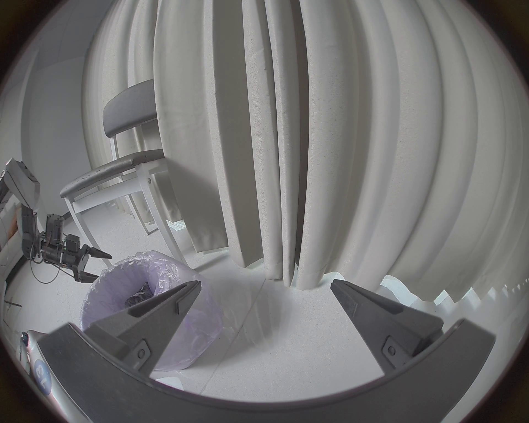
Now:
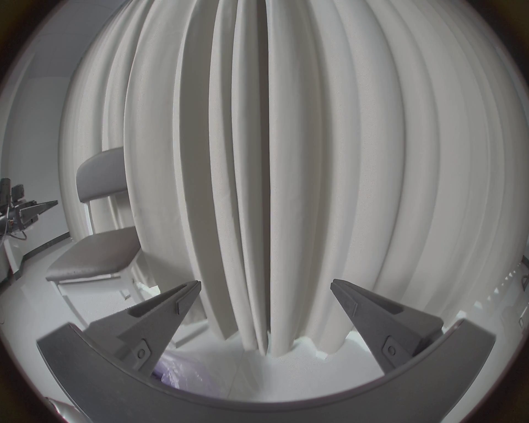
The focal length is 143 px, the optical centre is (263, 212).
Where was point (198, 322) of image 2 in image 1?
[218, 250]
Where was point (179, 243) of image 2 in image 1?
[204, 147]
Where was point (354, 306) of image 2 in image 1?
on the gripper
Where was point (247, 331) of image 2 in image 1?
[271, 246]
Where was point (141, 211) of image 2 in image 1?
[166, 114]
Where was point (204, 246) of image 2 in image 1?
[230, 128]
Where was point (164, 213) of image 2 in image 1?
[190, 114]
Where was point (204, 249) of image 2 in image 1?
[230, 131]
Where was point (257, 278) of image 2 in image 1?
[291, 142]
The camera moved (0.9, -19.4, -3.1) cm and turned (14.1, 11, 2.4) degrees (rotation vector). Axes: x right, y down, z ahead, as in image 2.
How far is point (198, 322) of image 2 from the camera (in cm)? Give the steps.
Same point in image 1: (218, 250)
Lens distortion: too large to triangulate
Depth: about 52.2 cm
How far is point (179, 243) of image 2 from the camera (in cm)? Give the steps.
Same point in image 1: (204, 147)
Lens distortion: too large to triangulate
Depth: about 42.1 cm
